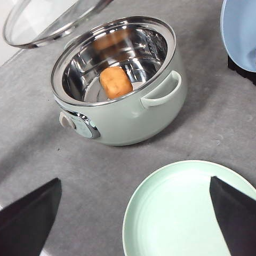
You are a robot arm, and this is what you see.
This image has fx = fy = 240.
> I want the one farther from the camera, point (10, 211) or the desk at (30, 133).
the desk at (30, 133)
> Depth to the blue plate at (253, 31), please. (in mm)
around 434 mm
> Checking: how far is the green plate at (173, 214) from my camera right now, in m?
around 0.361 m
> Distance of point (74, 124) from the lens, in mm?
around 434 mm
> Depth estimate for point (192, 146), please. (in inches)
around 16.7 in
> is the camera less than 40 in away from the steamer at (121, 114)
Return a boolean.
true
